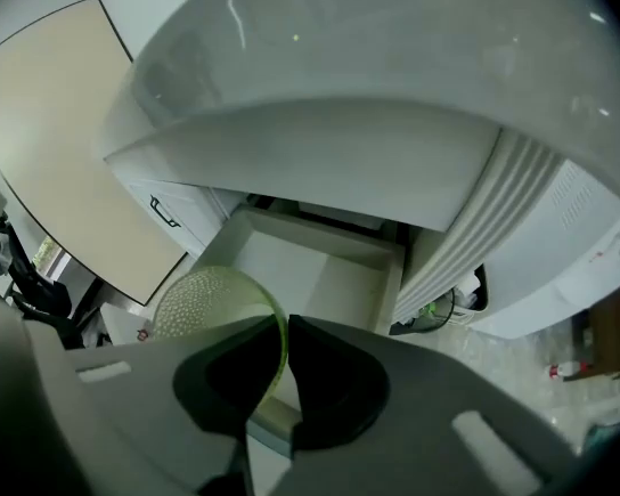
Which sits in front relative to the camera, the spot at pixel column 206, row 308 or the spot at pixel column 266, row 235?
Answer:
The spot at pixel column 206, row 308.
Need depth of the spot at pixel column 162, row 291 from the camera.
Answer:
Around 96 cm.
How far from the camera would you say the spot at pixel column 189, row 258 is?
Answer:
Around 103 cm.
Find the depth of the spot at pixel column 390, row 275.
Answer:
Around 20 cm.
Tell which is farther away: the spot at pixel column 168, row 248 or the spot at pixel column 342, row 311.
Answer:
The spot at pixel column 168, row 248.
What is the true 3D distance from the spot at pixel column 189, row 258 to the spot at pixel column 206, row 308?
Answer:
Around 118 cm.
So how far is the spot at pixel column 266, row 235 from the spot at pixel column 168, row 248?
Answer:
Around 106 cm.
